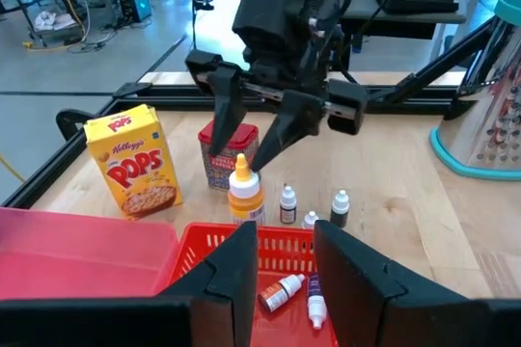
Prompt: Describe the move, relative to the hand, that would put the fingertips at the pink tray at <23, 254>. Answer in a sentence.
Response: Move 10.7 inches to the left, 5.7 inches down and 7.9 inches forward.

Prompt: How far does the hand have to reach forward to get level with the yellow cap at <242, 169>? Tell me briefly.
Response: About 6.4 inches.

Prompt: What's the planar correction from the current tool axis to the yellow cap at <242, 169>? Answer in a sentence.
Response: The in-plane displacement from the gripper axis to the yellow cap at <242, 169> amounts to 0.8 inches to the left and 1.2 inches down.

